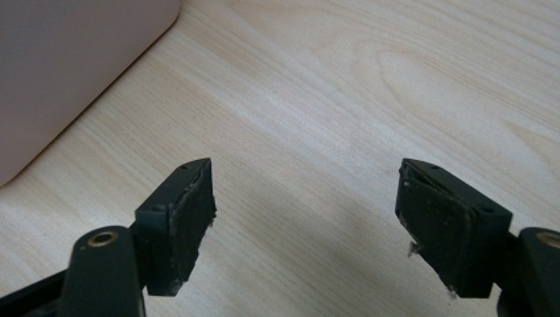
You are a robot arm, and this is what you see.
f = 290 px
<question>Nearer to camera: point [237, 293], or point [349, 119]?
(A) point [237, 293]
(B) point [349, 119]</question>
<answer>(A) point [237, 293]</answer>
<question>In this picture, how far from the camera is point [169, 200]?
(A) 27.4 cm
(B) 6.9 cm
(C) 13.8 cm</question>
<answer>(B) 6.9 cm</answer>
<question>At what distance from the camera does point [542, 60] appear?
(A) 14.4 cm
(B) 28.0 cm</question>
<answer>(A) 14.4 cm</answer>
<question>Tell me how far into the scene point [433, 49] sits, measured from the camera.
(A) 14.9 cm
(B) 8.0 cm
(C) 27.7 cm
(D) 4.3 cm</question>
<answer>(A) 14.9 cm</answer>
<question>Measure the straight-line distance from point [237, 293] to point [169, 200].
(A) 64.3 cm
(B) 30.4 cm
(C) 6.8 cm
(D) 14.3 cm</question>
<answer>(C) 6.8 cm</answer>
<question>Point [460, 127]: less than 7.6 cm from camera?
(A) No
(B) Yes</question>
<answer>(A) No</answer>
